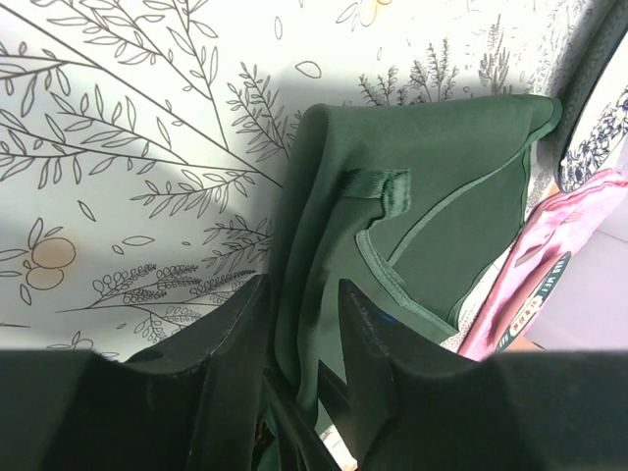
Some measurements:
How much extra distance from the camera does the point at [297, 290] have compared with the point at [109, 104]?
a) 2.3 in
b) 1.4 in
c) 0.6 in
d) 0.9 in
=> a)
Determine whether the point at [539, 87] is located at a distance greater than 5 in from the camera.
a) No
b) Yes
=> b)
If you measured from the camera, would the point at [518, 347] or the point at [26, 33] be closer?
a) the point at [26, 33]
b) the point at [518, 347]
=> a)
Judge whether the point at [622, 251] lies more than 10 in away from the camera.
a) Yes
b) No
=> a)
